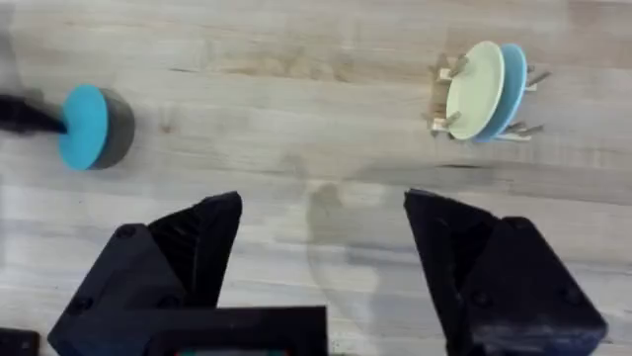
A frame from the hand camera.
How far into the scene is the spot at pixel column 162, row 179, counting from the camera, in cm? No need to be exact.
about 50 centimeters
What's the camera depth reading for the spot at pixel column 49, row 302, in cm? No need to be exact.
about 50 centimeters
Give me the range from the camera to the spot at pixel column 560, row 208. [cm] No need to be exact.
about 48 centimeters
Judging from the image, how far is the spot at pixel column 170, row 83 from the spot at pixel column 560, row 208, in cm? No need to be exact.
about 56 centimeters
Which one's further back, the spot at pixel column 349, row 211 or the spot at pixel column 481, row 83?
the spot at pixel column 349, row 211
Give me the depth of the spot at pixel column 434, row 106. [cm] No need to be exact.
about 49 centimeters
depth from camera for the spot at pixel column 170, row 83
[cm] No need to be exact.
about 51 centimeters
